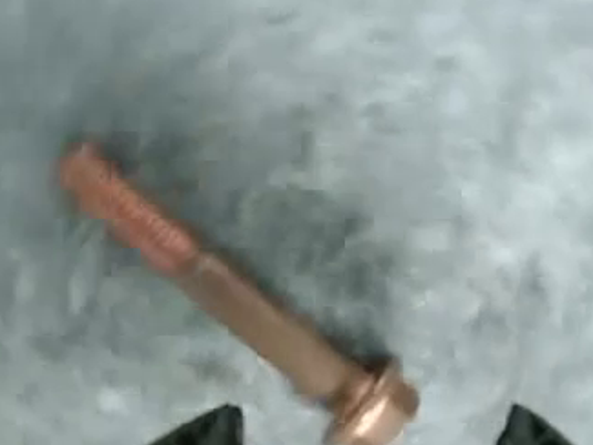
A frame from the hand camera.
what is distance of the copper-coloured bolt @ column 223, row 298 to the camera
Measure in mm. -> roughly 146 mm
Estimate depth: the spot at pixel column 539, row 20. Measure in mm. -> roughly 138 mm
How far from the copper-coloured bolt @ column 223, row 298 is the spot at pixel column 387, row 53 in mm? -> roughly 51 mm
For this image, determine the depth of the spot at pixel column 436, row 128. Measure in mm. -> roughly 143 mm
